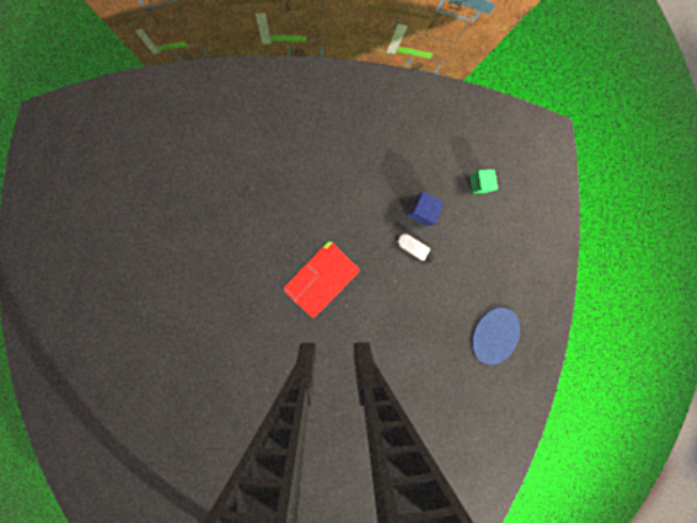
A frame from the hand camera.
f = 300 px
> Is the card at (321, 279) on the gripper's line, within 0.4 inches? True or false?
false
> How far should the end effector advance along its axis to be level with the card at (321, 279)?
The card at (321, 279) is 22.2 centimetres ahead.
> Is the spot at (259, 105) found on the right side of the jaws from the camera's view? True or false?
false
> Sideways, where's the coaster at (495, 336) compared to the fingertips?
24.3 centimetres to the right, more or less.
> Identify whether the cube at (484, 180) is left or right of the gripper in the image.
Hmm, right.
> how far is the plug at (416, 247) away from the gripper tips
Close to 25.2 centimetres.
